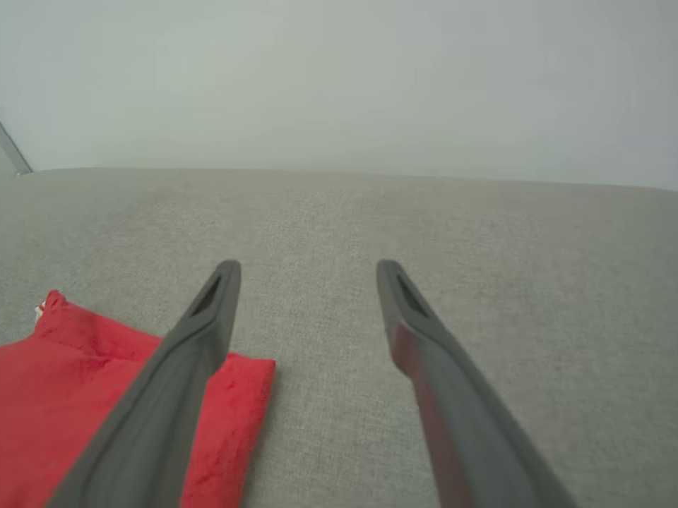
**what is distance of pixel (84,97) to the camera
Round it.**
About 67 centimetres

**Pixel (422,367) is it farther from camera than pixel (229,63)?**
No

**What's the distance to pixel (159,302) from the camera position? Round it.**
About 28 centimetres

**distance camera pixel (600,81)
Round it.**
About 50 centimetres

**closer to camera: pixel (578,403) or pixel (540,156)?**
Pixel (578,403)

